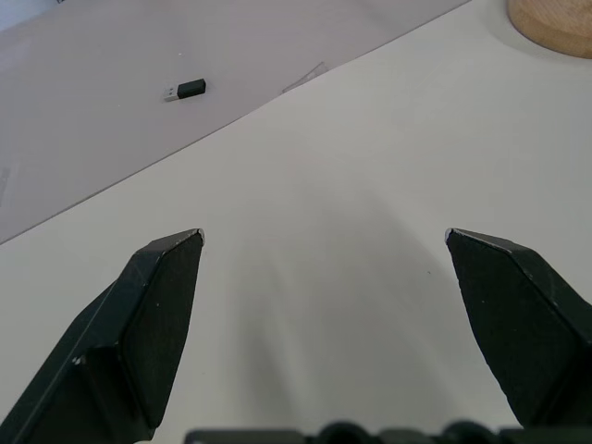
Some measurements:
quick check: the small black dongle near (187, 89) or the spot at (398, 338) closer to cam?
The spot at (398, 338), it seems.
